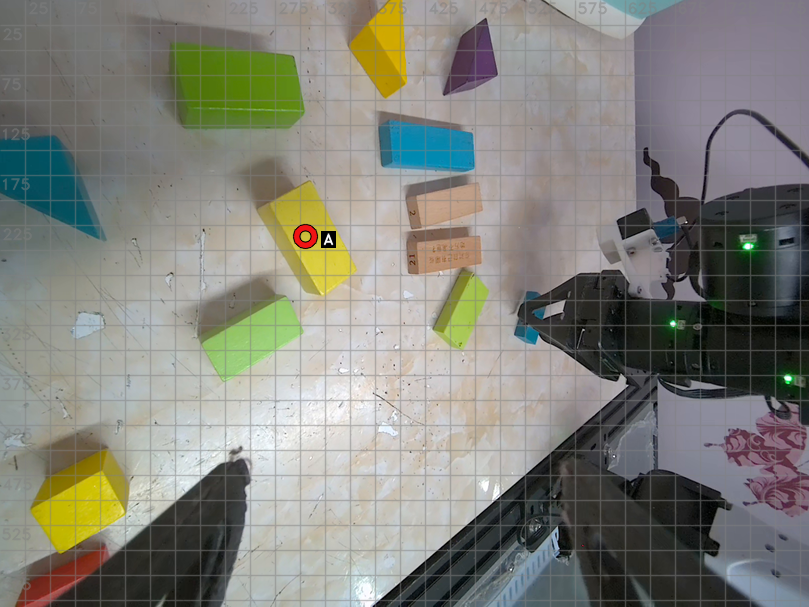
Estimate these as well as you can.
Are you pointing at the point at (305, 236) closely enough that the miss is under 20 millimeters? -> no
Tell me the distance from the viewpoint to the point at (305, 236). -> 200 millimeters
